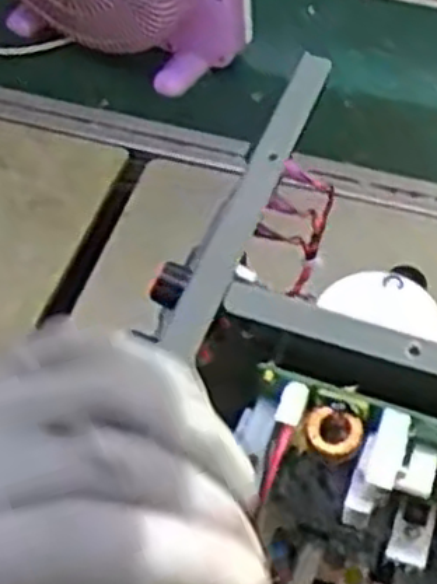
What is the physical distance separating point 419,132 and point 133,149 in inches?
13.06

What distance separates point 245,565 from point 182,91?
0.893m

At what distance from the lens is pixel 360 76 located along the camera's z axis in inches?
40.88

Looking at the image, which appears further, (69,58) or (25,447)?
(69,58)

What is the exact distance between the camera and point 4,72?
1102 millimetres

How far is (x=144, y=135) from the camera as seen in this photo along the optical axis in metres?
1.044

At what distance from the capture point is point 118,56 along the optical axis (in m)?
1.066

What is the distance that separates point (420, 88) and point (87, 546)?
936mm

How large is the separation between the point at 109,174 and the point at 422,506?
0.678 metres

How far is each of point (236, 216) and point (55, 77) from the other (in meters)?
0.748

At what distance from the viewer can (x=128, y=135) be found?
104.1 centimetres

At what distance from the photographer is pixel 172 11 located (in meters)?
1.006

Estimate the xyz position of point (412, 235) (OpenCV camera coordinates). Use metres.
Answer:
(0.195, -0.056, 0.912)

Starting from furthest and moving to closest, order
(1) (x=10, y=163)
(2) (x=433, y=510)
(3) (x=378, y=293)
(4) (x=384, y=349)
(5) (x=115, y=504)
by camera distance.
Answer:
1. (1) (x=10, y=163)
2. (3) (x=378, y=293)
3. (2) (x=433, y=510)
4. (4) (x=384, y=349)
5. (5) (x=115, y=504)

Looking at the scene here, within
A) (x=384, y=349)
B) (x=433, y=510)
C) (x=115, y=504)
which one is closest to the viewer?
(x=115, y=504)

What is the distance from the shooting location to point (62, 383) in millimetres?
238

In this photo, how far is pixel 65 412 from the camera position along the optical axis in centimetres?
23.3

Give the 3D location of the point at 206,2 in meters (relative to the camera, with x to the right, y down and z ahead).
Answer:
(-0.015, -0.321, 0.995)

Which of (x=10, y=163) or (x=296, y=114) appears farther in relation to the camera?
(x=10, y=163)

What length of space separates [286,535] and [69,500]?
0.998 feet

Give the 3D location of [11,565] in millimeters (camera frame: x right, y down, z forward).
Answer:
(-42, 56, 204)

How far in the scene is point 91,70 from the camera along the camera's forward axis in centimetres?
106.3

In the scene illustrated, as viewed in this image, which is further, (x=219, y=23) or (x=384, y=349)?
(x=219, y=23)
